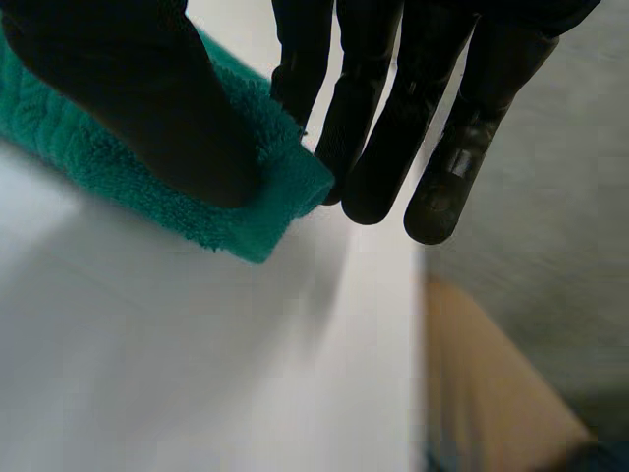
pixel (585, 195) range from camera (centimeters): 63
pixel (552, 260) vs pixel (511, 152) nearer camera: pixel (511, 152)
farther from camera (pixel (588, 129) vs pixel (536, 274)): pixel (536, 274)
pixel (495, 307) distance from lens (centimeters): 81
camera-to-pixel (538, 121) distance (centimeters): 58
